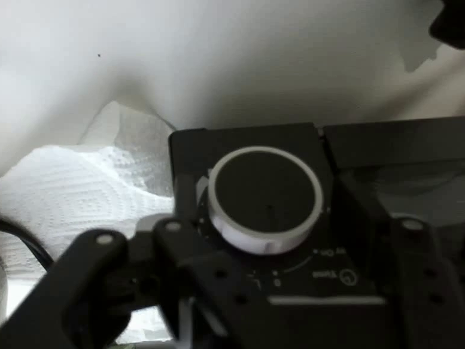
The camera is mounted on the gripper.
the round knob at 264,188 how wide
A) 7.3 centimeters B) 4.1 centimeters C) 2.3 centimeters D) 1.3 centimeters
B)
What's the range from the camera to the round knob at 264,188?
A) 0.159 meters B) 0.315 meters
A)
